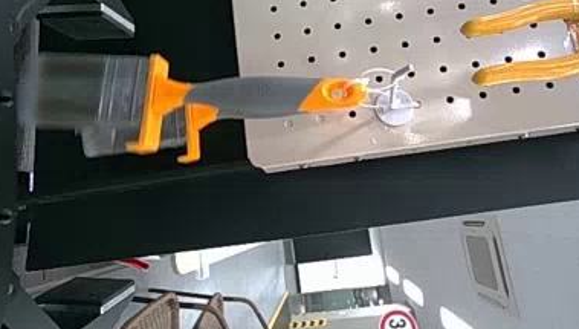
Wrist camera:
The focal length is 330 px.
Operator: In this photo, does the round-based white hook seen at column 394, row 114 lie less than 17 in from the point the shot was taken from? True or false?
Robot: True
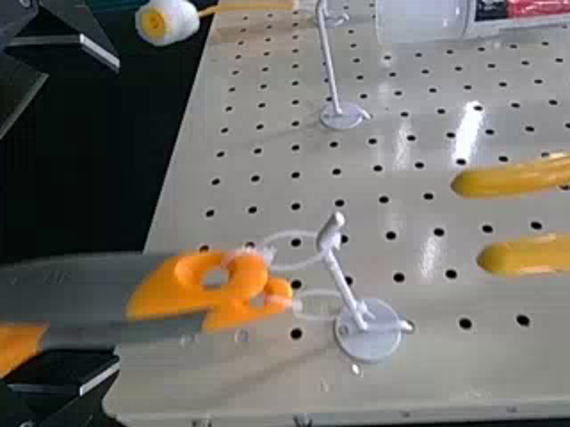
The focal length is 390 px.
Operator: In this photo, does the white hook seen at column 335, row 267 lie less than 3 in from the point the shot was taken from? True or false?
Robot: False
